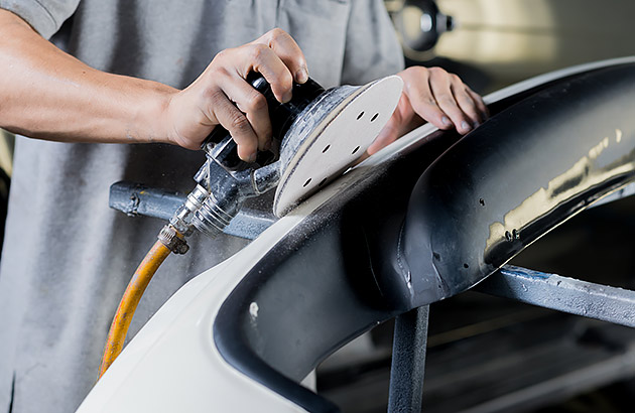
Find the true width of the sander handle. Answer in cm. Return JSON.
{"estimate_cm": 7.0}

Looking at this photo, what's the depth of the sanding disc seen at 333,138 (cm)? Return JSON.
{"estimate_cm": 79.4}

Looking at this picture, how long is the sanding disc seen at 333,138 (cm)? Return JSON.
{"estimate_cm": 14.7}

